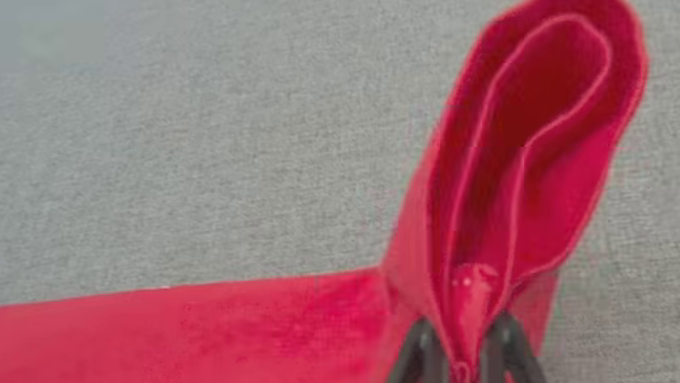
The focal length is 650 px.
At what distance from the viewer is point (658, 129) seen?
21.9cm

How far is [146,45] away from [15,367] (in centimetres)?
18.7

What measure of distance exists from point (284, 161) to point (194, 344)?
84 mm

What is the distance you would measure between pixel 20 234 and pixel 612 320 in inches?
9.69

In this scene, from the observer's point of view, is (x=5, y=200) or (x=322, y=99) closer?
(x=322, y=99)

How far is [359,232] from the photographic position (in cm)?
23.5

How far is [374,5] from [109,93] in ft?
0.45

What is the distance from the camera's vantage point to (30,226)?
0.30 m

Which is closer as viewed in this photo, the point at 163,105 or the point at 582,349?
the point at 582,349

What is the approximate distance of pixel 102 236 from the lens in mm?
279

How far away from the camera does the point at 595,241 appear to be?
200mm

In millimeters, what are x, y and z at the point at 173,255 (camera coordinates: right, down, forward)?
(-63, 25, 259)

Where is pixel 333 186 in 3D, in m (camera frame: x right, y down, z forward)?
(-0.002, -0.001, 0.252)

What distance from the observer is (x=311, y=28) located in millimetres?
323

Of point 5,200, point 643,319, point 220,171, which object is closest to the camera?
point 643,319

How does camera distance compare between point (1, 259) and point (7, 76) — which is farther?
point (7, 76)

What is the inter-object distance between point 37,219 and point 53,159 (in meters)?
0.04

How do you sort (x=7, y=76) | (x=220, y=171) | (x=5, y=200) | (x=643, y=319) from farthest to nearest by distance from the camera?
1. (x=7, y=76)
2. (x=5, y=200)
3. (x=220, y=171)
4. (x=643, y=319)

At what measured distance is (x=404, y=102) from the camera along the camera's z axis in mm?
268

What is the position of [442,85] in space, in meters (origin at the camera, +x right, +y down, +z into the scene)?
(0.042, -0.042, 0.266)

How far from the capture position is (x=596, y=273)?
0.636 ft

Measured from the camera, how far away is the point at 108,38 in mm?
385

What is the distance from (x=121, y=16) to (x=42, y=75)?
5.4 cm
